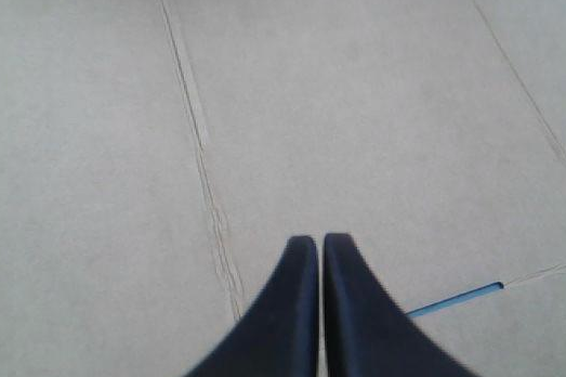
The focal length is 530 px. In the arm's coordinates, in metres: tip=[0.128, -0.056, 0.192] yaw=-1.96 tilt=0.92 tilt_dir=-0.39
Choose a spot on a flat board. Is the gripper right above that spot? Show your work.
Flat board: pixel (353, 94)
Spot straight below the gripper: (324, 369)
Error right in the image ≈ 0.022 m
Error up in the image ≈ 0.147 m
Image right, in the arm's axes = (cos(yaw), sin(yaw)) = (cos(-1.96), sin(-1.96)) = (-0.379, -0.925)
Image up, in the arm's axes = (-sin(yaw), cos(yaw)) = (0.925, -0.379)
Move = error right * image right + error up * image up = 0.022 * (-0.379, -0.925) + 0.147 * (0.925, -0.379) = (0.128, -0.076) m
Goal = tip + move = (0.128, -0.056) + (0.128, -0.076) = (0.256, -0.132) m
Length of the move = sqrt(0.128^2 + (-0.076)^2) = 0.149 m
Lined up (within 0.02 m)? 0.149 >= 0.02, so no
